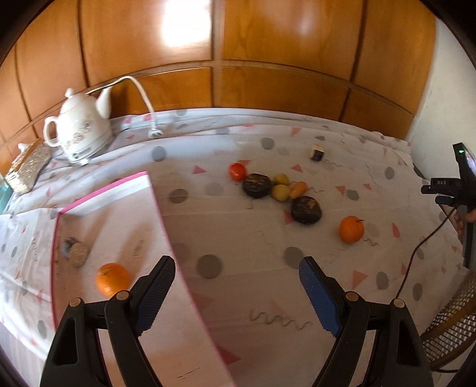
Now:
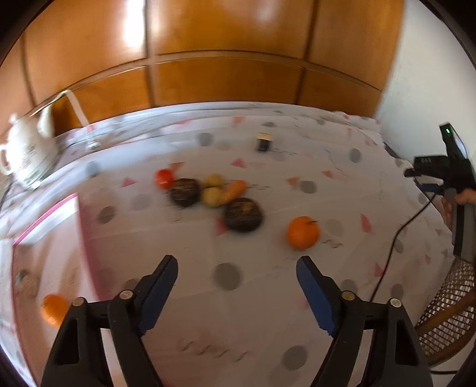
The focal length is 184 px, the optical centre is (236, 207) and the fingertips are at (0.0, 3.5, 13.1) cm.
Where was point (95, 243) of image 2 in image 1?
[167, 220]
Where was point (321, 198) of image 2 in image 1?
[362, 205]
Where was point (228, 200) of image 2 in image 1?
[295, 196]
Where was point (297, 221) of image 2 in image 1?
[348, 219]
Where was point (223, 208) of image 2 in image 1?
[290, 203]
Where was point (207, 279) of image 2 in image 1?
[278, 258]
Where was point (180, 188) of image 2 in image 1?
[254, 181]
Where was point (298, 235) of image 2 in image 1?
[348, 230]
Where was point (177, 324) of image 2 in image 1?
[249, 296]
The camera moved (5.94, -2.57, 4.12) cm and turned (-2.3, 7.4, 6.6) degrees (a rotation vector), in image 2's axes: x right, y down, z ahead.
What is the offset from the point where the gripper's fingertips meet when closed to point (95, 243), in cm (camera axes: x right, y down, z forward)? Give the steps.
Match in image 1: (167, 220)
Lens distortion: too large to triangulate
Estimated depth ~ 18.3 cm
Right of the camera ~ -18.3 cm
Down from the camera ~ 4.6 cm
Offset = (right, down, depth) - fingertips = (-18.3, 4.6, 18.3) - (0.0, 3.5, 13.1) = (-18.3, 1.1, 5.2) cm
Between the fingers? no
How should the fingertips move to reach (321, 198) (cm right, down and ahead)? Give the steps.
Match in image 1: (362, 205)
Lens distortion: too large to triangulate
Estimated depth ~ 26.7 cm
Right of the camera ~ 13.3 cm
Down from the camera ~ -1.5 cm
Offset = (right, down, depth) - fingertips = (13.3, -1.5, 26.7) - (0.0, 3.5, 13.1) = (13.3, -5.0, 13.6) cm
Between the fingers? no
